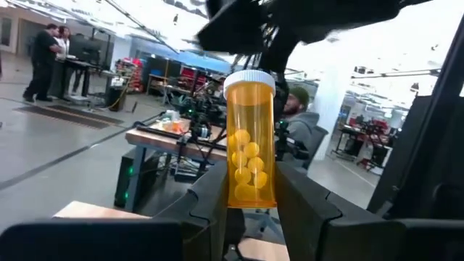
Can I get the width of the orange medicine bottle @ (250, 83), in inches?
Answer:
0.8 in
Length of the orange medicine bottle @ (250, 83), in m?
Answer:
0.062 m
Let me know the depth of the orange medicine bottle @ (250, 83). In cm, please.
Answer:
10.9 cm
